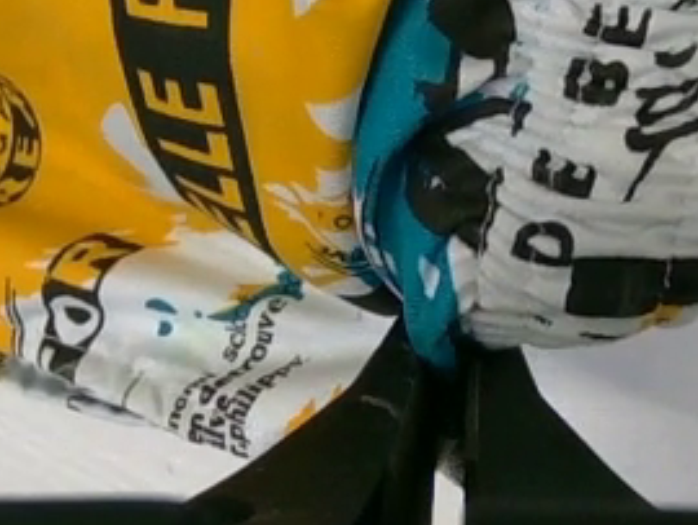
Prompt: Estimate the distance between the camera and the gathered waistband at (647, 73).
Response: 10.6 centimeters

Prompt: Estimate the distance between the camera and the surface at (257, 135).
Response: 13.9 centimeters

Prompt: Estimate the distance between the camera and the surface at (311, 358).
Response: 17.0 centimeters

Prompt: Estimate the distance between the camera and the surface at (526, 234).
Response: 11.3 centimeters

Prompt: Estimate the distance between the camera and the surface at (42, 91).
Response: 17.5 centimeters

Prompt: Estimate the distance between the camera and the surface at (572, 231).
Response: 11.2 centimeters

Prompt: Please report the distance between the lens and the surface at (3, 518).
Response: 3.7 centimeters

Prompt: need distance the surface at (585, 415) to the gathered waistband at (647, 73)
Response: 10.7 centimeters

